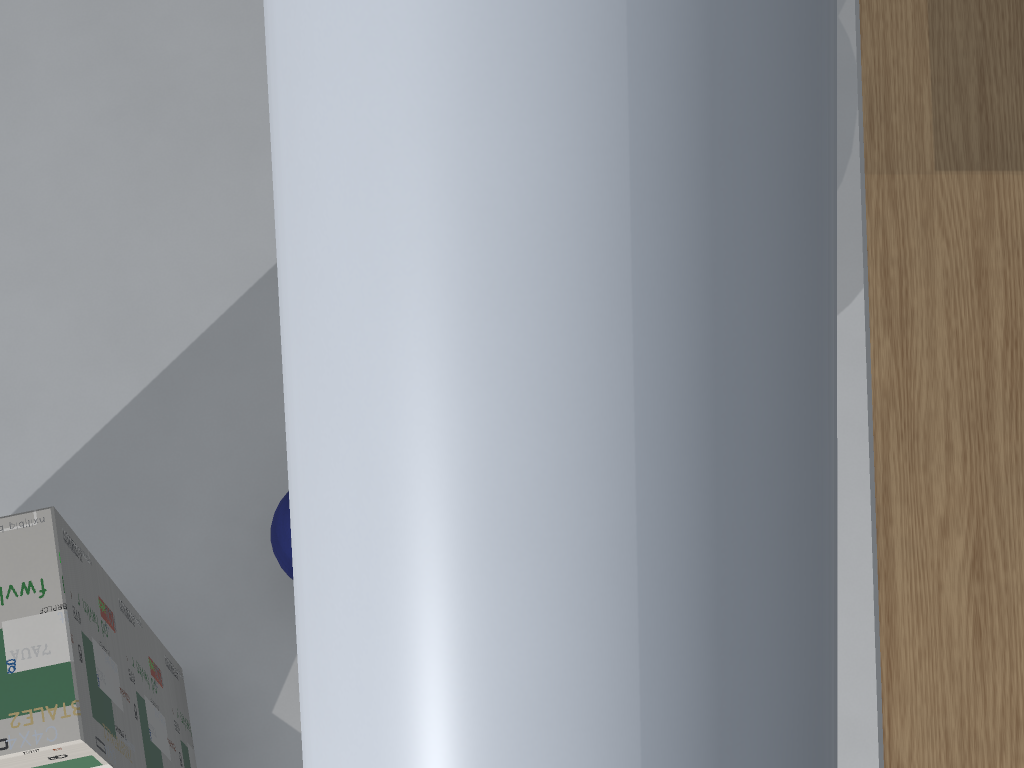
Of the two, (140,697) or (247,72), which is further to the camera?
(247,72)

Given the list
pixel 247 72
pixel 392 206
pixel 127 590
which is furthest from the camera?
pixel 247 72

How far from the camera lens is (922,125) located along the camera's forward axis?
159.5 centimetres

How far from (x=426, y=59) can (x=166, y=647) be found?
573mm

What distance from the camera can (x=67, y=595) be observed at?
627 millimetres

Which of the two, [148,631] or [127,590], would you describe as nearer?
[148,631]

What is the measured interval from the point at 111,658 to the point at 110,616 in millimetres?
18

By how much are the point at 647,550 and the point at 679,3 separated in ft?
0.23

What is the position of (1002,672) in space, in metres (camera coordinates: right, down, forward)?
(0.320, 0.188, 1.452)

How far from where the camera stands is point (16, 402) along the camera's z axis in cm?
85.9

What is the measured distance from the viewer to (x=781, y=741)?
0.31 meters

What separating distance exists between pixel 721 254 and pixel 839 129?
613mm

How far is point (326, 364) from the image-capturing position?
0.980 ft

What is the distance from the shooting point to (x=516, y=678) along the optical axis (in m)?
0.29

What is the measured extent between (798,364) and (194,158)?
0.62 metres

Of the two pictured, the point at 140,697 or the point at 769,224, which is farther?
the point at 140,697

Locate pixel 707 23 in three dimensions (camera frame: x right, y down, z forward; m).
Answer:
(0.024, -0.045, 0.279)

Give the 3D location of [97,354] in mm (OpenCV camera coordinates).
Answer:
(-161, -11, 864)

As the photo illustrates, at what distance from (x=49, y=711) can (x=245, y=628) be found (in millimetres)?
213

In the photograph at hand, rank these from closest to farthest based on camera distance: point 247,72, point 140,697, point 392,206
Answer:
point 392,206, point 140,697, point 247,72

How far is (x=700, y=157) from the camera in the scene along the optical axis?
281mm

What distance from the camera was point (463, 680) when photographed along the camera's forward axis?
0.963 ft

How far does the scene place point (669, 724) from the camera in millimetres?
294
